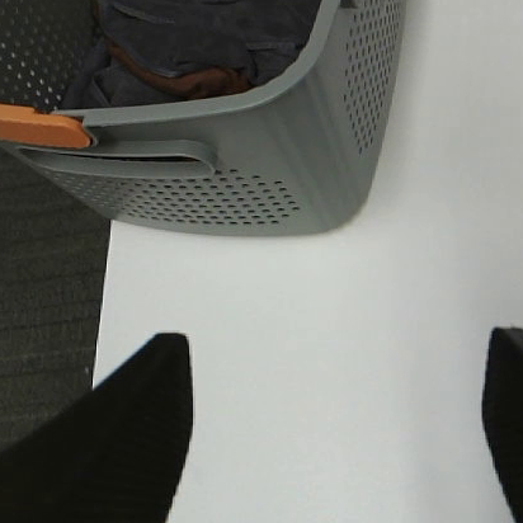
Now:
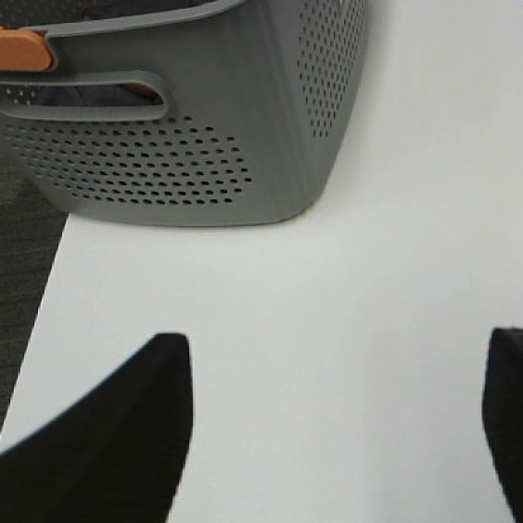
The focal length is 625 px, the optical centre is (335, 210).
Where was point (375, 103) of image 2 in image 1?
[418, 82]
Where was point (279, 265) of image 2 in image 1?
[330, 281]
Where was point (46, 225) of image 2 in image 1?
hidden
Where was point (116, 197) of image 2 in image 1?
[161, 217]
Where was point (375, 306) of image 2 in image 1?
[428, 330]
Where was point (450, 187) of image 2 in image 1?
[501, 191]
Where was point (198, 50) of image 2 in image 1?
[245, 126]
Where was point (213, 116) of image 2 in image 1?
[260, 166]
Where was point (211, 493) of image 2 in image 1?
[286, 519]
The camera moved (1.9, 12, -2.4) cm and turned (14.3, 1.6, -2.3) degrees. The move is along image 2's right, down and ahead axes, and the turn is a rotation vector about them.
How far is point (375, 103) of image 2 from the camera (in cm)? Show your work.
In image 1: (418, 82)
Lens distortion: small
Without the rotation = (418, 82) rotated by (-14.3, -1.6, 2.3) degrees = (401, 243)
Disparity in y = 243 - 103 = 140 px
Pixels from centre = 243 - 210 = 33 px
Depth = (focal length * move down - pixels from centre * move ahead) / disparity = (625 * 12 - 33 * (-2.4)) / 140 = (7500 - (-79.2)) / 140 = 7579.2 / 140 = 54.1 cm
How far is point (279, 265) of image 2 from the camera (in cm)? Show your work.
In image 1: (330, 281)
Lens distortion: small
Without the rotation = (330, 281) rotated by (-14.3, -1.6, 2.3) degrees = (305, 447)
Disparity in y = 447 - 265 = 182 px
Pixels from centre = 447 - 210 = 237 px
Depth = (focal length * move down - pixels from centre * move ahead) / disparity = (625 * 12 - 237 * (-2.4)) / 182 = (7500 - (-568.8)) / 182 = 8068.8 / 182 = 44.3 cm
